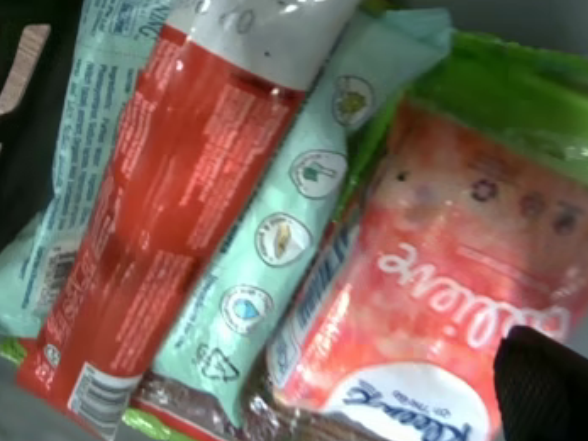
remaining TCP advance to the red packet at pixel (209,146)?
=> 4.2 centimetres
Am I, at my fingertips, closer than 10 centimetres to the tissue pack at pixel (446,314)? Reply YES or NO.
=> YES
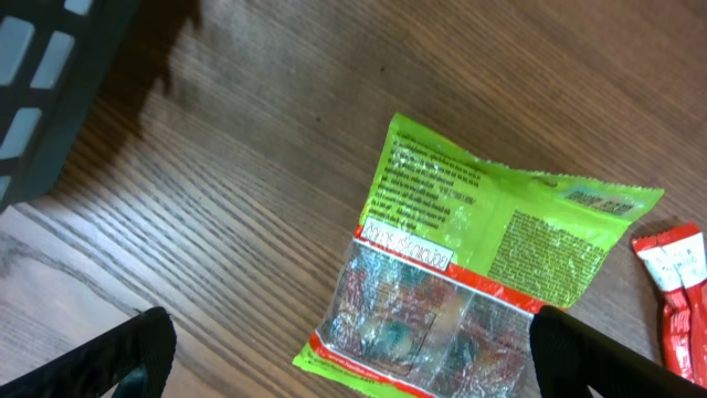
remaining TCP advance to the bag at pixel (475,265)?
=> 8.4 centimetres
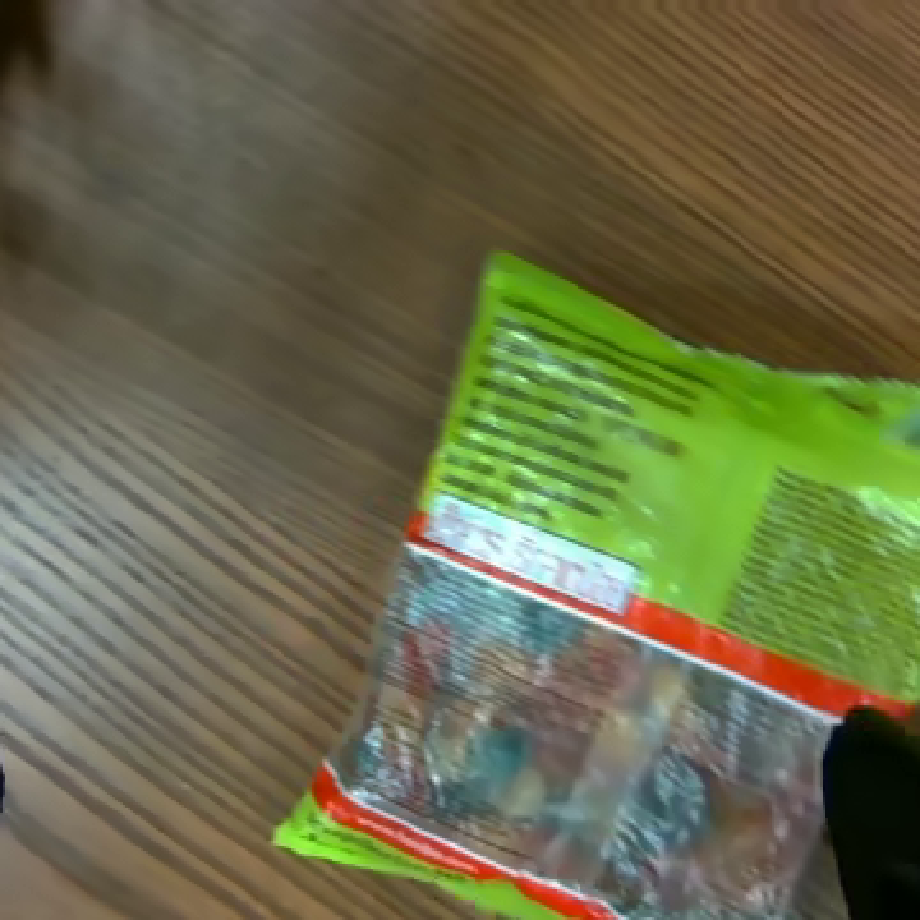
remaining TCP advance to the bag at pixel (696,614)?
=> 8.5 centimetres
